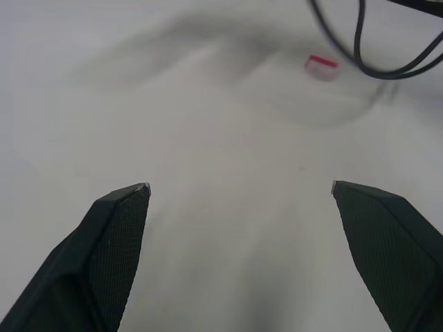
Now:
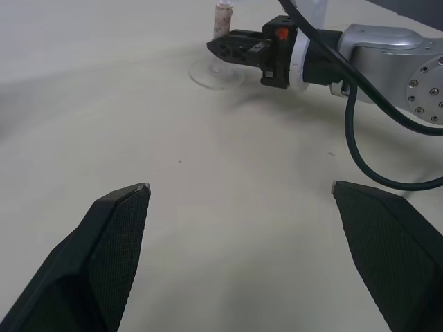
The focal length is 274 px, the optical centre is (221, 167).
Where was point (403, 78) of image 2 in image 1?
moved
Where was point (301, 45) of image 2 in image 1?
moved
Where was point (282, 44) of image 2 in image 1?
moved
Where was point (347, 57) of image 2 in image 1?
moved
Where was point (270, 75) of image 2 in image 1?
moved
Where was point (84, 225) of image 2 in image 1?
on the gripper
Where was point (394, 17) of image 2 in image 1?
out of view
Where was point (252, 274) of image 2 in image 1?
out of view
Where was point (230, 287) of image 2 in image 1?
out of view
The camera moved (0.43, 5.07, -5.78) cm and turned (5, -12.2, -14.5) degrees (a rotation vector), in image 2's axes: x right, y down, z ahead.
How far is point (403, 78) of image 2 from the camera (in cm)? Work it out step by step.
Match in image 1: it moved, so can't triangulate
Depth by eye ≈ 21.0 cm
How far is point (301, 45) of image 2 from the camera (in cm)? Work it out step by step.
Match in image 1: it moved, so can't triangulate
Depth by eye ≈ 22.6 cm
